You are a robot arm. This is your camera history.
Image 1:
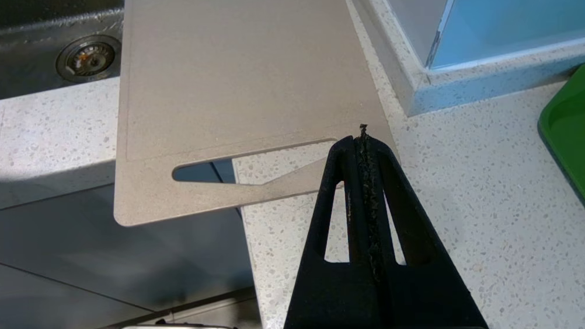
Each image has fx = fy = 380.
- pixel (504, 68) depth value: 32 centimeters
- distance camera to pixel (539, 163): 31 centimeters
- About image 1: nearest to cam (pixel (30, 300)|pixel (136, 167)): pixel (136, 167)
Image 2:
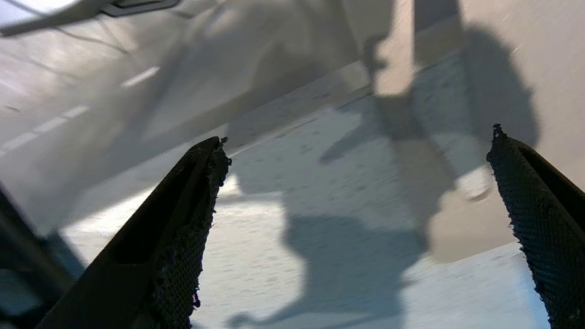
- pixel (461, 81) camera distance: 17 centimeters
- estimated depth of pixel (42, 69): 96 centimeters
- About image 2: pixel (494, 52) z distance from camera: 16 centimeters
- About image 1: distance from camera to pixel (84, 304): 77 centimeters
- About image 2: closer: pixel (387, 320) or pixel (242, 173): pixel (242, 173)
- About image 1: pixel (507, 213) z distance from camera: 30 centimeters
